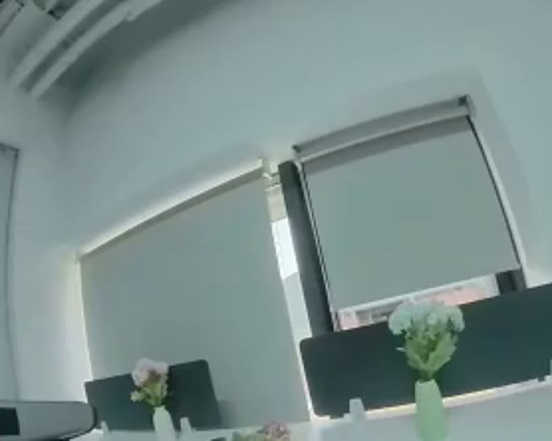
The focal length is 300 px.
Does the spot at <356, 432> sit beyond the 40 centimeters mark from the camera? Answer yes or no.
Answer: yes
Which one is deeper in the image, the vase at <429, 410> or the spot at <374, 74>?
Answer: the spot at <374, 74>
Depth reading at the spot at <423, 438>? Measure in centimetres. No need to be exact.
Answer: ~41 centimeters
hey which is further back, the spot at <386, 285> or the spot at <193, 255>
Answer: the spot at <193, 255>
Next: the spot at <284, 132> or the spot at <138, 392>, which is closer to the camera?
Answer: the spot at <138, 392>
